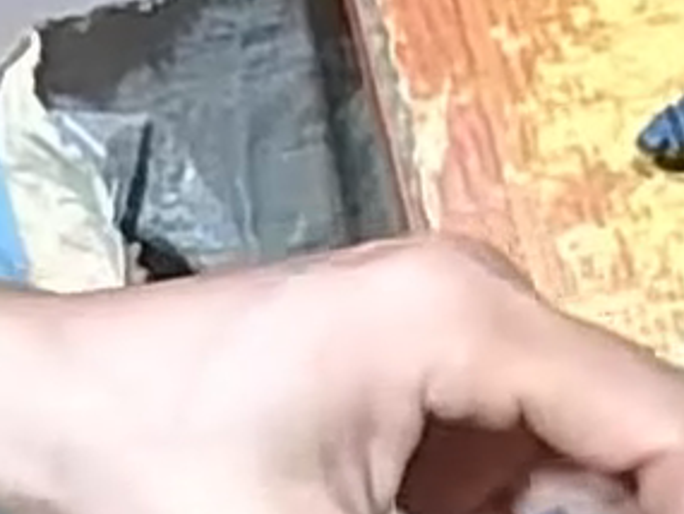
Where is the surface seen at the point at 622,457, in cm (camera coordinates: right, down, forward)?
(3.8, 2.7, 23.3)

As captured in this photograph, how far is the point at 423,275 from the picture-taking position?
0.24 metres

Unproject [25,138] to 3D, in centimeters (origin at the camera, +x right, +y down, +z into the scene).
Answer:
(-6.8, -2.5, 37.6)

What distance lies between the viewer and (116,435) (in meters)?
0.24

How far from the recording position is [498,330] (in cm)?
23.4

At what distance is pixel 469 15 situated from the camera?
35.4cm

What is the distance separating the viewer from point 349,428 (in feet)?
0.78

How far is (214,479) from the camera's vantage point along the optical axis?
0.23 meters

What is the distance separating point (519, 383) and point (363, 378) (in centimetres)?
2.1

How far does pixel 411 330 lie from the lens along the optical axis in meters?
0.23

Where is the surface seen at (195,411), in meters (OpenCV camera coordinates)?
(-0.020, 0.021, 0.235)

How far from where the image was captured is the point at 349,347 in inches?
9.22

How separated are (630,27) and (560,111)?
2.4cm

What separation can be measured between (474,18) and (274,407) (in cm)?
14.3

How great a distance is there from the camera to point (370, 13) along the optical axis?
35.5 cm
